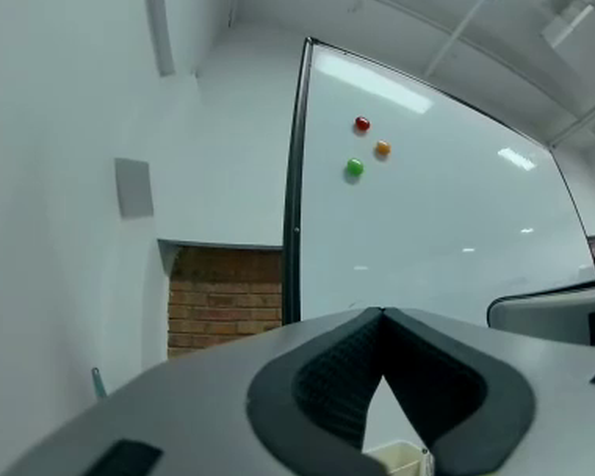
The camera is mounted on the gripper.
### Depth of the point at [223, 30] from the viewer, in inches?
53.1

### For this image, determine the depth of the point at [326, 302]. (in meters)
0.287

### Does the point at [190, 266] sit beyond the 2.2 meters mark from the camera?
no

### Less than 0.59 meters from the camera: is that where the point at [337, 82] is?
yes

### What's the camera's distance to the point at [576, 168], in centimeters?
191.2

